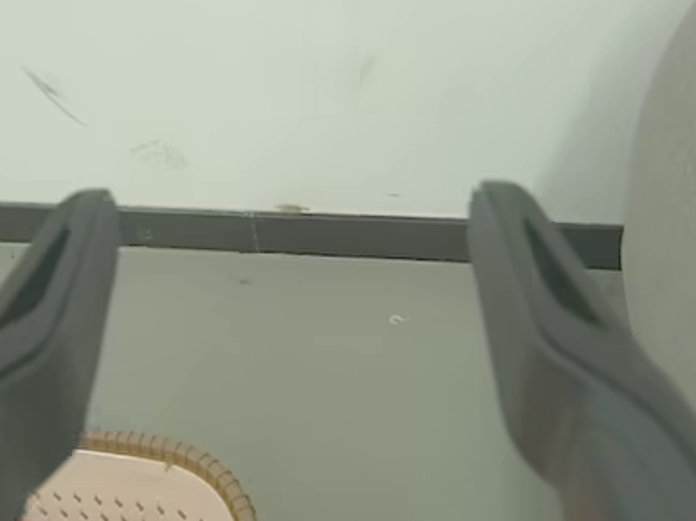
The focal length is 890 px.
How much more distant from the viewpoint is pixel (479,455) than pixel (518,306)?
Around 52.3 cm deeper.

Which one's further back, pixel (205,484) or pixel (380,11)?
The farther one is pixel (380,11).

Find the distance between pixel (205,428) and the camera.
The depth is 63.6 cm.

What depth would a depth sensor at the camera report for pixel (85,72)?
64.2 cm or so.

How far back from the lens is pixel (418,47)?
That's 58.9 cm.

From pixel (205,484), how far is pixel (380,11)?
Estimated: 31.6 cm.

